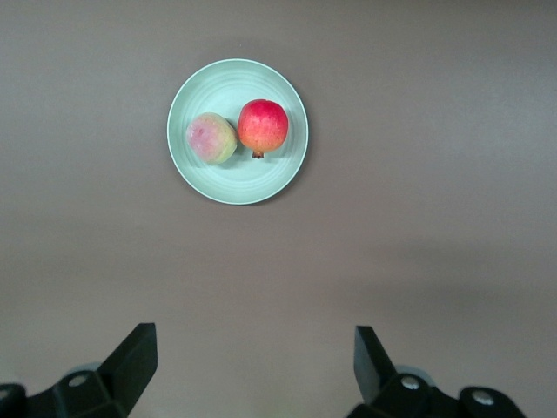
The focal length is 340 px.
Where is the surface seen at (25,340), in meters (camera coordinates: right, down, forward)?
(-0.491, 0.250, 0.643)

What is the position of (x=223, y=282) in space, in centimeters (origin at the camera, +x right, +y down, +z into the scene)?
(-10.1, 12.6, 59.0)

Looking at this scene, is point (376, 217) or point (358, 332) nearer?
point (358, 332)

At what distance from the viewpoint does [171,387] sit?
63.0 centimetres

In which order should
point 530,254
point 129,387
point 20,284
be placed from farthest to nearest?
point 20,284 > point 530,254 > point 129,387

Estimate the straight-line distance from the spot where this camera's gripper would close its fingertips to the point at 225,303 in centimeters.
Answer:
45.2

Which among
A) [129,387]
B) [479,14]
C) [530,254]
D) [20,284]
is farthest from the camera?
[20,284]

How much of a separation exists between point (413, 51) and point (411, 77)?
3.7cm

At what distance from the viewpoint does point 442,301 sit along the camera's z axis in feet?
1.838

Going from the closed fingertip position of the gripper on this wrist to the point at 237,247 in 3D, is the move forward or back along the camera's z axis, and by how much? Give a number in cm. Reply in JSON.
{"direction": "forward", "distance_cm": 41.5}

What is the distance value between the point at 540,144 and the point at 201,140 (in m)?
0.516

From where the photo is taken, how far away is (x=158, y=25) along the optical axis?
53.7cm

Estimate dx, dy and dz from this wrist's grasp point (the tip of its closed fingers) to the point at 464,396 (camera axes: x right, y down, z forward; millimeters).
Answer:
(64, -6, -67)

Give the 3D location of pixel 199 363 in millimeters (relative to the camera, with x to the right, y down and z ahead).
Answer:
(-149, 282, 617)

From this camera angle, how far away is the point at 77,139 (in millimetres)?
575

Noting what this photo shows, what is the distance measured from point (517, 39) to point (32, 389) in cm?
104.9

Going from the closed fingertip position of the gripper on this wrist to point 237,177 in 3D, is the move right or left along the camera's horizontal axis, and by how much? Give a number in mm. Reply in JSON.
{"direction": "left", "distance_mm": 61}

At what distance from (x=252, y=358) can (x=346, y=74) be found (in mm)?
510

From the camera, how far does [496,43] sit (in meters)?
0.500

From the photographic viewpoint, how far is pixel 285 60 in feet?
1.740

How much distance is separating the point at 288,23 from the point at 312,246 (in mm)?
358

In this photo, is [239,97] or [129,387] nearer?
[129,387]

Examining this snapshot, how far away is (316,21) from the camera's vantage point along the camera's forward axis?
0.517m

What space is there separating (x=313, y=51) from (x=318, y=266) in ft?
1.137

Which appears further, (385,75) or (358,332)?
(385,75)

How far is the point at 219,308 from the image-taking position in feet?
1.959

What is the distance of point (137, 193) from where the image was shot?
1.910 ft
